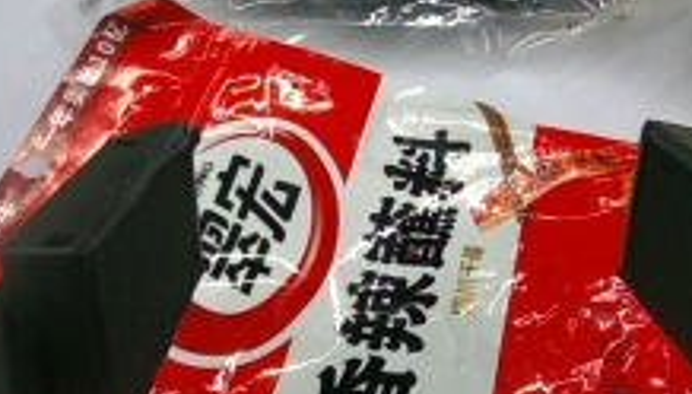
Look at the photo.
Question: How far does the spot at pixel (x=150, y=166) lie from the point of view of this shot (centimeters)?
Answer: Looks like 9.4 centimeters.

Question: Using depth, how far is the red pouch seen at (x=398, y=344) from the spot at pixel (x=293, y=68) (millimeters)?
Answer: Estimated: 109 millimeters.

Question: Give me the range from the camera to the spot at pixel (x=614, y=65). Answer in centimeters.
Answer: Around 27.0 centimeters.

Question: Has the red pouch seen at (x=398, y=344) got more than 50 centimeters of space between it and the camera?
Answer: No.

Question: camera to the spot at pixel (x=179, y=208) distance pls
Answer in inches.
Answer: Roughly 4.0 inches from the viewpoint.

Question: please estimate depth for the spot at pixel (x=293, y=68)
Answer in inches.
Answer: It's 9.8 inches away.

